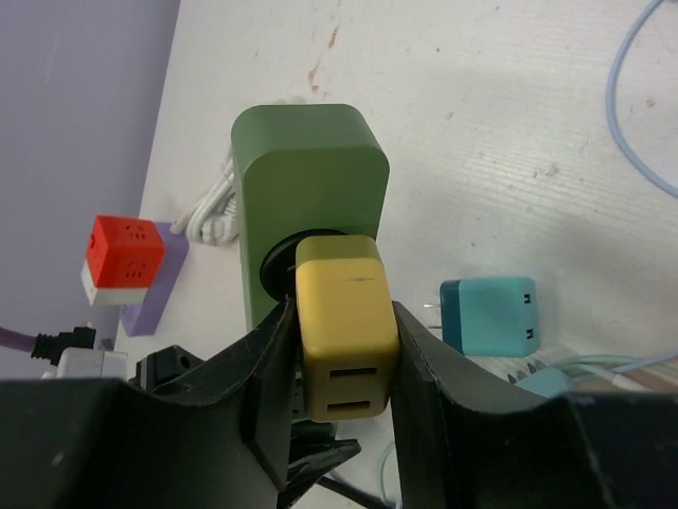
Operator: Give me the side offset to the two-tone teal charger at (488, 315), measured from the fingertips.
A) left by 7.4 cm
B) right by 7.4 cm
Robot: B) right by 7.4 cm
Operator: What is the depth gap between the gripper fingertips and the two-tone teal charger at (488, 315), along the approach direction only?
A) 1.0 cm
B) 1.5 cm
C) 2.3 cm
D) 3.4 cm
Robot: D) 3.4 cm
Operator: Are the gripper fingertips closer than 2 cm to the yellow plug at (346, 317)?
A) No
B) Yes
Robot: A) No
